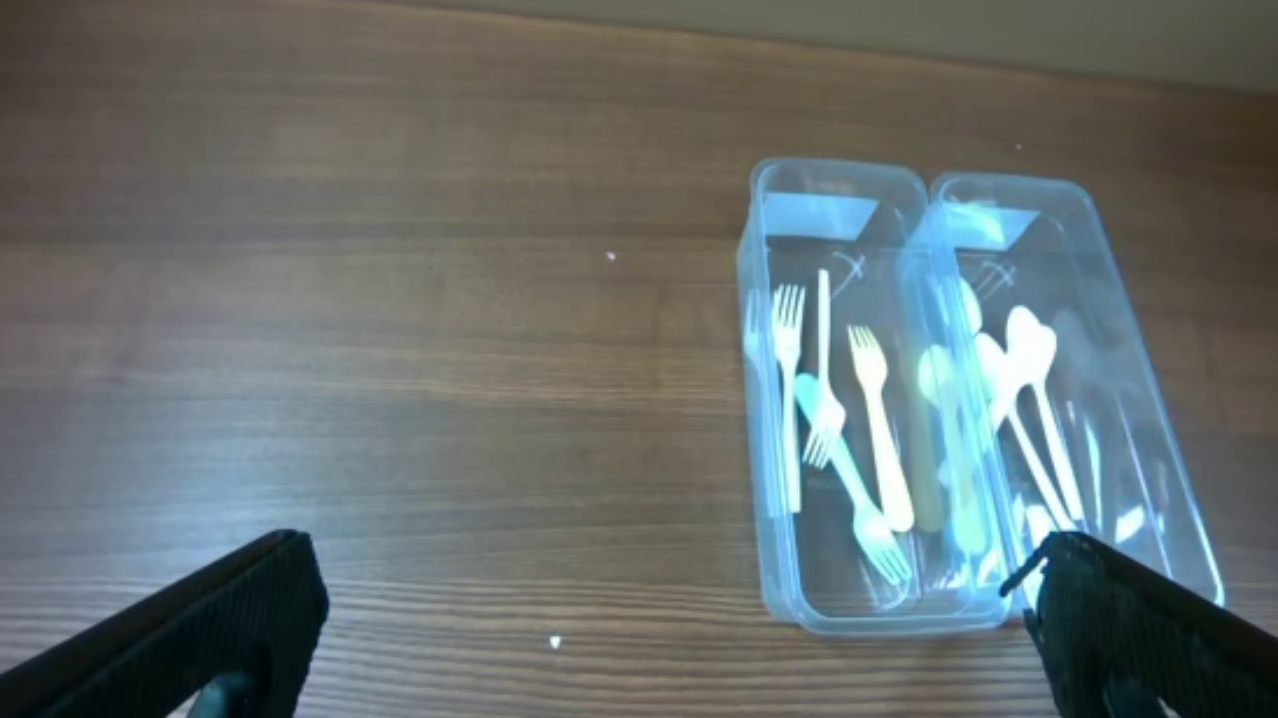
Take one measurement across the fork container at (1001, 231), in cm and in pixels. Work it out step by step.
Real span ≈ 31.4 cm
Opposite edges: (955, 175), (995, 626)
Span in pixels = √((995 − 955)² + (626 − 175)²) = 453 px
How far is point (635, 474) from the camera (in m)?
0.523
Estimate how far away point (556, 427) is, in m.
0.530
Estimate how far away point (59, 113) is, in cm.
58.4
